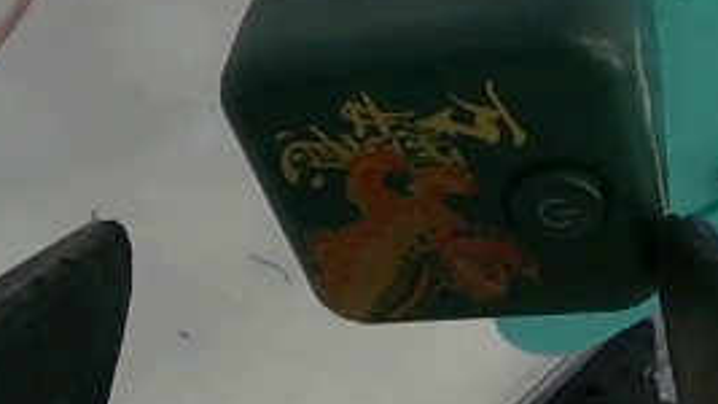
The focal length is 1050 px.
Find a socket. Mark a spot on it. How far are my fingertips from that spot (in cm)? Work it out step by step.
Where the fingertips would meet: pixel (394, 231), depth ≈ 14.8 cm
Socket: pixel (450, 76), depth ≈ 13.0 cm
Forward = object depth - fingertip depth = 13.0 - 14.8 = -1.8 cm
Right of the fingertips ≈ 0.8 cm
Down from the fingertips ≈ -2.2 cm
Straight-line distance = sqrt(forward^2 + right^2 + down^2) = sqrt((-1.8)^2 + 0.8^2 + (-2.2)^2) = 3.0 cm
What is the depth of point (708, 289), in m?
0.121
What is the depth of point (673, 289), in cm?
13.8
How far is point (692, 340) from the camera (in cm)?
12.8
